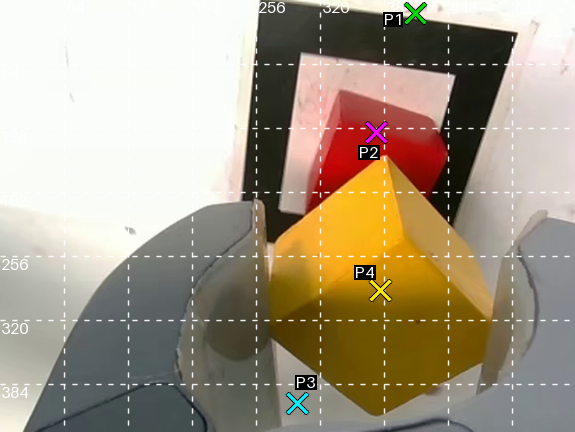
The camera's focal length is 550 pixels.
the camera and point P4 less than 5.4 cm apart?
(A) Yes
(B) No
(B)
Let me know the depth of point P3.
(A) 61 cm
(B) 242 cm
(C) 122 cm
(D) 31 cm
(D)
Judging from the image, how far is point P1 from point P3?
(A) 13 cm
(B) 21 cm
(B)
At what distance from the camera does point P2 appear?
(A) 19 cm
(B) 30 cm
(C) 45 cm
(A)
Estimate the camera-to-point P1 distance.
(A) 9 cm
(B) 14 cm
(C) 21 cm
(C)
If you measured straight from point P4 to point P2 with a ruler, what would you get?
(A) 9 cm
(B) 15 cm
(A)
